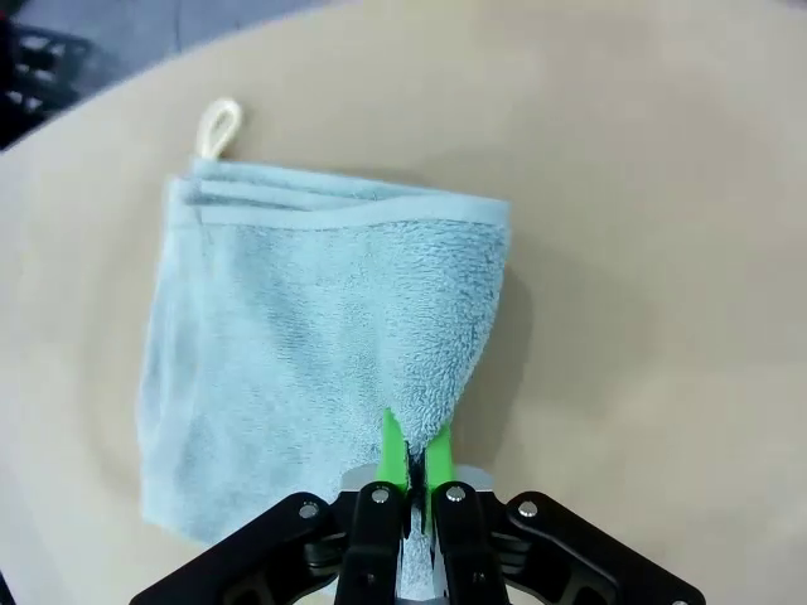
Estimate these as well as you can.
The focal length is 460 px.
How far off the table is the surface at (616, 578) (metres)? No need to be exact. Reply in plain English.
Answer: It's 0.11 m up.
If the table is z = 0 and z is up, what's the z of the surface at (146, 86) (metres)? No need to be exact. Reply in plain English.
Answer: It's 0.00 m up.
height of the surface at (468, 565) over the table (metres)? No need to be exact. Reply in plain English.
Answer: Its height is 0.11 m.
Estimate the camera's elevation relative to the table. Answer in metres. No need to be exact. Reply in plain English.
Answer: It's 0.19 m up.
